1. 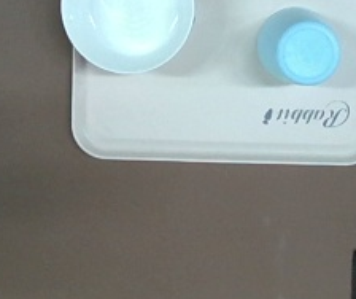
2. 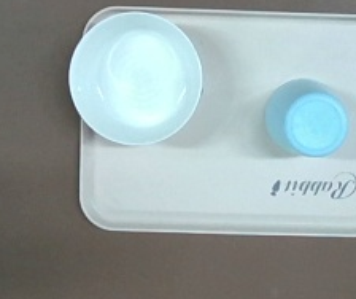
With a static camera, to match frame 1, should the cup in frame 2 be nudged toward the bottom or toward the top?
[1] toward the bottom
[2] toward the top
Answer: 2
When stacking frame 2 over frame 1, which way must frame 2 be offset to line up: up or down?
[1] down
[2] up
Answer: 2
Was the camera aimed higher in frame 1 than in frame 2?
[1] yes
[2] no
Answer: 2
